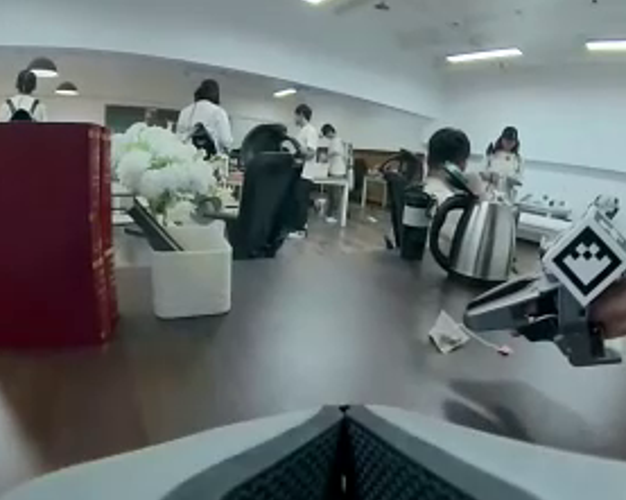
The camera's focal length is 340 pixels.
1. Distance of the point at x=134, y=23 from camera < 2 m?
no
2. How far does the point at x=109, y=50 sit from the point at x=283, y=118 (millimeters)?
roughly 2778 mm
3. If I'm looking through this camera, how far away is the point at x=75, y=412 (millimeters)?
roughly 292 mm
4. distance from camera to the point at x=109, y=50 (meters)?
roughly 3.40 m
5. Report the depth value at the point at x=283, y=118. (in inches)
roughly 212 in
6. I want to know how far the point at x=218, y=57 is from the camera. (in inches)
roughly 160 in
